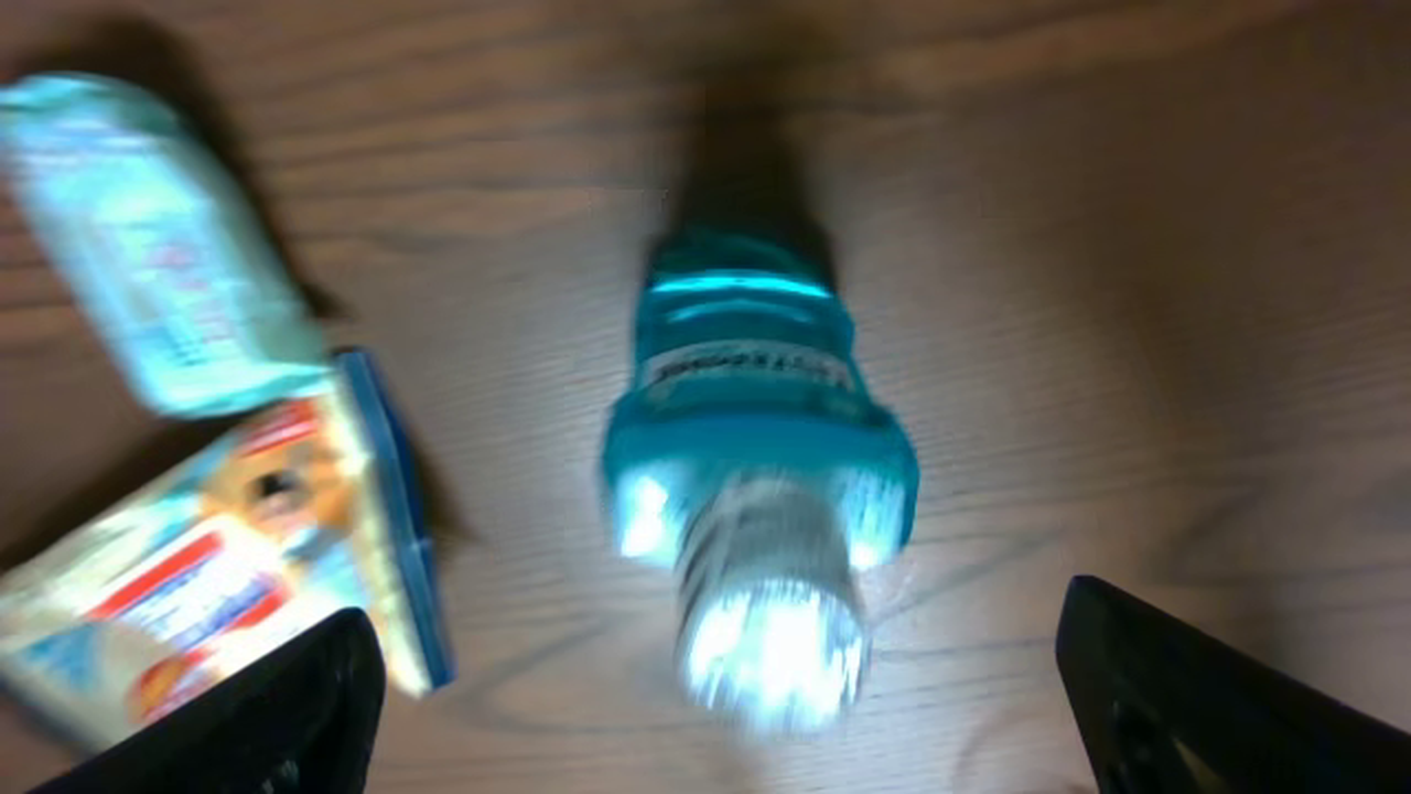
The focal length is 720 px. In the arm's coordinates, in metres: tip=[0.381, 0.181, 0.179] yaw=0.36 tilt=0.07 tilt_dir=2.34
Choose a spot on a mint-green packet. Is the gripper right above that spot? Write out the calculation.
Mint-green packet: at (148, 232)
Spot straight below the gripper: (706, 488)
Gap right in the image ≈ -0.182 m
Gap up in the image ≈ 0.032 m
Image right, in the arm's axes = (cos(yaw), sin(yaw)) = (cos(0.36), sin(0.36)) = (0.936, 0.352)
Image up, in the arm's axes = (-sin(yaw), cos(yaw)) = (-0.352, 0.936)
Move = gap right * image right + gap up * image up = -0.182 * (0.936, 0.352) + 0.032 * (-0.352, 0.936) = (-0.182, -0.034) m
Goal = tip + move = (0.381, 0.181) + (-0.182, -0.034) = (0.199, 0.147) m
Distance to move = sqrt((-0.182)^2 + (-0.034)^2) = 0.185 m
Lined up (within 0.02 m)? 0.185 >= 0.02, so no
